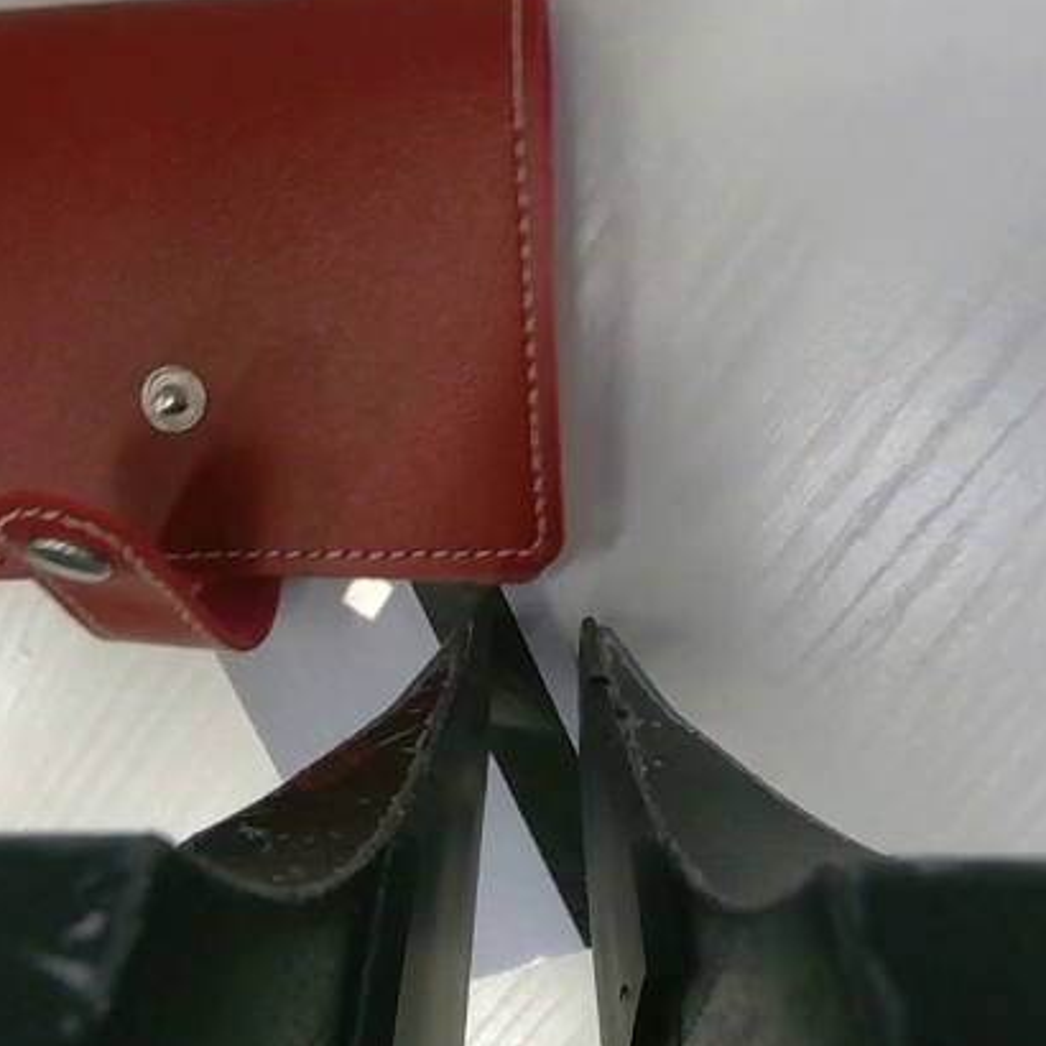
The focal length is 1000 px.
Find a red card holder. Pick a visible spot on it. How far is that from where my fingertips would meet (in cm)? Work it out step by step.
Where the fingertips would meet: pixel (533, 649), depth ≈ 14.9 cm
Red card holder: pixel (169, 289), depth ≈ 12.9 cm
Forward = object depth - fingertip depth = 12.9 - 14.9 = -2.0 cm
Right of the fingertips ≈ -4.7 cm
Down from the fingertips ≈ -4.9 cm
Distance = √(forward² + right² + down²) = √((-2.0)² + (-4.7)² + (-4.9)²) = 7.1 cm
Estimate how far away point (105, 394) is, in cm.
13.3
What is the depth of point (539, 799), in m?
0.159
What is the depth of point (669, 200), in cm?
13.2
